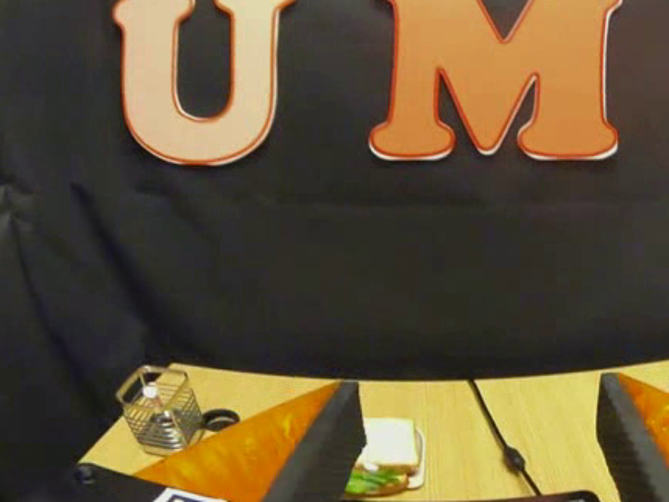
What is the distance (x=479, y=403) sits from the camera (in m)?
0.67

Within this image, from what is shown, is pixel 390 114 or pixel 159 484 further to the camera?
pixel 390 114

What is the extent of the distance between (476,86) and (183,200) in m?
0.49

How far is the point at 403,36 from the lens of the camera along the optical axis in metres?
0.62

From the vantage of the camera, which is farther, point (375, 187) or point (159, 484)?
point (375, 187)

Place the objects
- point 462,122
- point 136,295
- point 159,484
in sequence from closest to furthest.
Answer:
point 159,484, point 462,122, point 136,295

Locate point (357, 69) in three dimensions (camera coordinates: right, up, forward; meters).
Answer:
(0.025, 0.282, 0.648)

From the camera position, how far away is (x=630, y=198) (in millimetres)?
637

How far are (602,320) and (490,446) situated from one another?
31.6 centimetres

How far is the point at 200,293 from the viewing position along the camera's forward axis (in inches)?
33.21

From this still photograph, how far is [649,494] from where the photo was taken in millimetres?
77

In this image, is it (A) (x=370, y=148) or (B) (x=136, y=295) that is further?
(B) (x=136, y=295)

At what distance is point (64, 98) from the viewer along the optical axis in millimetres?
756

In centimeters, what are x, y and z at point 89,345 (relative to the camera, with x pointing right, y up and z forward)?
(-47.6, -22.2, 86.2)

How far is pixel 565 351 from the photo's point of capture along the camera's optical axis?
0.75 meters

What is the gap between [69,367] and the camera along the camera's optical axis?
84.3 cm

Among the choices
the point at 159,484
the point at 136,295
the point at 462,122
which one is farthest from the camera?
the point at 136,295

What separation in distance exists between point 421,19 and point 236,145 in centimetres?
33.9

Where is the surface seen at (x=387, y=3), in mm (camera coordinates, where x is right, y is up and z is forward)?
(58, 381, 604)

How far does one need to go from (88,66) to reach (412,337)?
746 mm

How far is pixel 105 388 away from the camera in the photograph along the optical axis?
0.89 m

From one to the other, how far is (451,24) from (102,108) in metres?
0.58

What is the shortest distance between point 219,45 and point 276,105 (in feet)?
0.46
